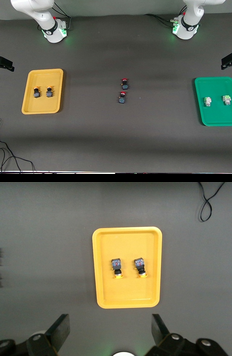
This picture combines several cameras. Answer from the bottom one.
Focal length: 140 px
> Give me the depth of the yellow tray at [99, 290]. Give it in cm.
Estimated at 59.4 centimeters.
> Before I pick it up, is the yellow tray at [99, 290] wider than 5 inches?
yes
